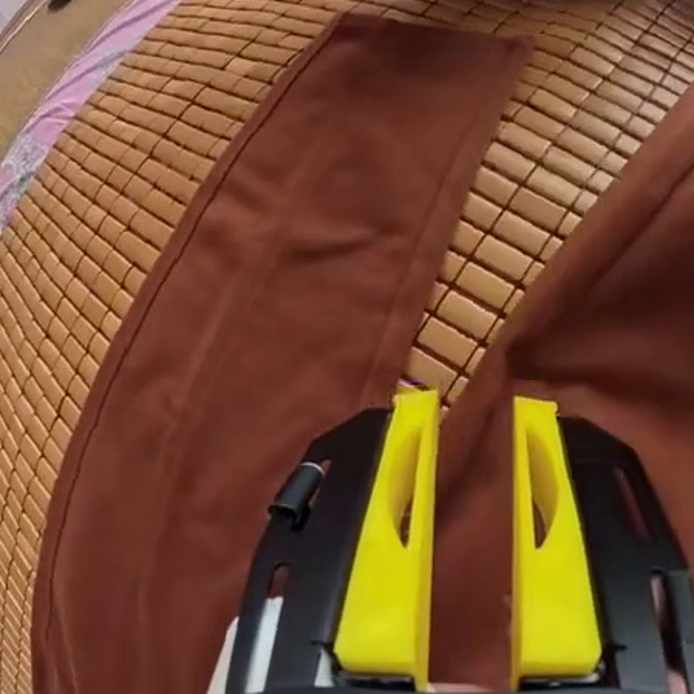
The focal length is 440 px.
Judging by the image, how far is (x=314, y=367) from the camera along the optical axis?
346 millimetres

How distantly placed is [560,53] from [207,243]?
38.4 cm

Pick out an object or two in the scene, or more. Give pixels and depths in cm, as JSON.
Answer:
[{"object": "pants", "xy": [257, 365], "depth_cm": 36.4}]

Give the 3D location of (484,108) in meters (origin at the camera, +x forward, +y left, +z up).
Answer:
(0.350, -0.110, 0.217)

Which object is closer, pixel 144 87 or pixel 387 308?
pixel 387 308

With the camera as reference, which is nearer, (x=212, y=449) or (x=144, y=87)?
(x=212, y=449)

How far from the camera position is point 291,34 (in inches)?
18.19

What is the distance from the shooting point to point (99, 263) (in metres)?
0.466

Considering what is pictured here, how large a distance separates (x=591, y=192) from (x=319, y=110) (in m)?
0.271

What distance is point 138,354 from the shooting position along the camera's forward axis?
414mm

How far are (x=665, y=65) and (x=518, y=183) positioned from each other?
0.739 feet

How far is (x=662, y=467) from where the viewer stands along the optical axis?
0.733 ft

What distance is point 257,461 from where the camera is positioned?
342 millimetres

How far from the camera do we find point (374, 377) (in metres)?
0.324

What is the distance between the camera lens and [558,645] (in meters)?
0.051

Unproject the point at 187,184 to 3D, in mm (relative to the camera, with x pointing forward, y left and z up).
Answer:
(444, 174, 168)

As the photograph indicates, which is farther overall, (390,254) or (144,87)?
(144,87)

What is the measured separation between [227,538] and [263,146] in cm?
35.8
